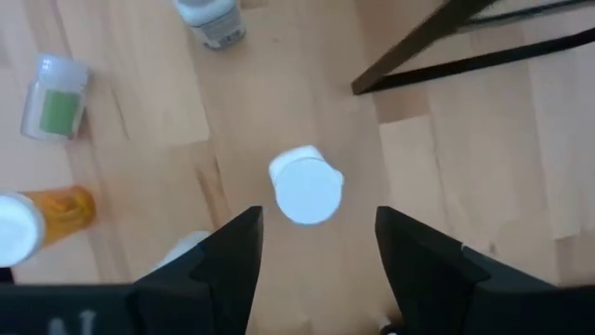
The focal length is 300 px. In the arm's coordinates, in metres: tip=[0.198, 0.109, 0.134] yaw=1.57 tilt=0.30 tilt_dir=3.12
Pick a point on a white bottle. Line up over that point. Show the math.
White bottle: pixel (307, 189)
Going straight down, the gripper lands at: (314, 192)
Error right in the picture ≈ -0.004 m
Error up in the picture ≈ 0.002 m
Picture right, in the arm's axes = (cos(yaw), sin(yaw)) = (cos(1.57), sin(1.57)) = (0.001, 1.000)
Picture up, in the arm's axes = (-sin(yaw), cos(yaw)) = (-1.000, 0.001)
Move = error right × picture right + error up × picture up = -0.004 × (0.001, 1.000) + 0.002 × (-1.000, 0.001) = (-0.002, -0.004) m
New position = tip + move = (0.198, 0.109) + (-0.002, -0.004) = (0.196, 0.105) m
Distance to move = √((-0.002)² + (-0.004)²) = 0.004 m
Lined up to begin with (within 0.02 m)? 0.004 < 0.02, so yes
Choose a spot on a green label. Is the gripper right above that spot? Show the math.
Green label: pixel (56, 93)
Going straight down, the gripper lands at: (314, 192)
Error right in the picture ≈ -0.183 m
Error up in the picture ≈ 0.065 m
Picture right, in the arm's axes = (cos(yaw), sin(yaw)) = (cos(1.57), sin(1.57)) = (0.001, 1.000)
Picture up, in the arm's axes = (-sin(yaw), cos(yaw)) = (-1.000, 0.001)
Move = error right × picture right + error up × picture up = -0.183 × (0.001, 1.000) + 0.065 × (-1.000, 0.001) = (-0.065, -0.183) m
New position = tip + move = (0.198, 0.109) + (-0.065, -0.183) = (0.133, -0.074) m
Distance to move = √((-0.065)² + (-0.183)²) = 0.194 m
Lined up (within 0.02 m)? 0.194 ≥ 0.02, so no
